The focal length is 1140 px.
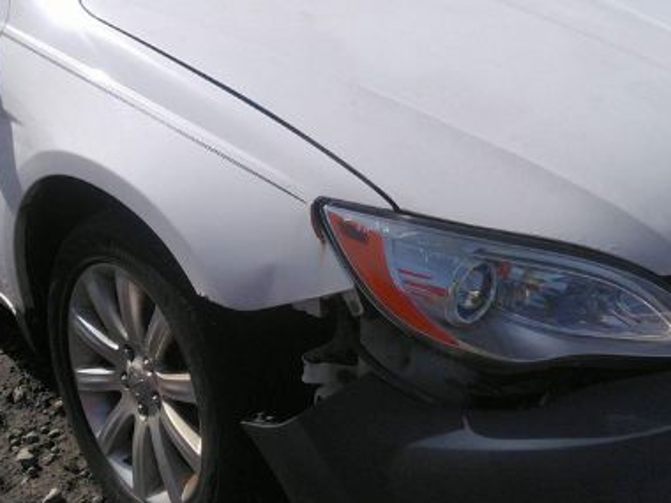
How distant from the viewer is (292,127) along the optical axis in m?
2.06

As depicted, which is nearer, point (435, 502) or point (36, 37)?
point (435, 502)

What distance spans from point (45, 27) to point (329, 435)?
1.20 metres

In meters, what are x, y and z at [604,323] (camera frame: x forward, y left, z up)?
(1.85, -0.43, -0.11)

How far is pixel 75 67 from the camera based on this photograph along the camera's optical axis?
2.43m

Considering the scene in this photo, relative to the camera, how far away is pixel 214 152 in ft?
6.93

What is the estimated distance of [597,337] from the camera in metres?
1.84

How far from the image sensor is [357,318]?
1.93 m

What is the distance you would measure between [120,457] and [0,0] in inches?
43.5

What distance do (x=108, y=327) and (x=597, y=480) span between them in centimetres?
118

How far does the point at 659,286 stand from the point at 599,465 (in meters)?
0.31

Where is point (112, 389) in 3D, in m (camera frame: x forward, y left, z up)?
(2.59, 0.50, -0.30)

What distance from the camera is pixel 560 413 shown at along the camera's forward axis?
1.80 m

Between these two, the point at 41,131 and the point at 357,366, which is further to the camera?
the point at 41,131

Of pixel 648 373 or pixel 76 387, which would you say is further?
pixel 76 387

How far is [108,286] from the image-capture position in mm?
2479

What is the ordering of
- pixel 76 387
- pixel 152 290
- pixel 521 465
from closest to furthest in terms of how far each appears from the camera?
pixel 521 465 < pixel 152 290 < pixel 76 387

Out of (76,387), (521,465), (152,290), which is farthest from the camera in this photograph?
(76,387)

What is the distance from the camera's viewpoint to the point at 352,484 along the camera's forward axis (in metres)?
1.88

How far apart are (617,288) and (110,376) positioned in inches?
47.5

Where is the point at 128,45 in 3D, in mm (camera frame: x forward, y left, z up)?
(2361, 433, 430)

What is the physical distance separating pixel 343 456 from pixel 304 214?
407mm

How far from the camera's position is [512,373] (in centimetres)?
184
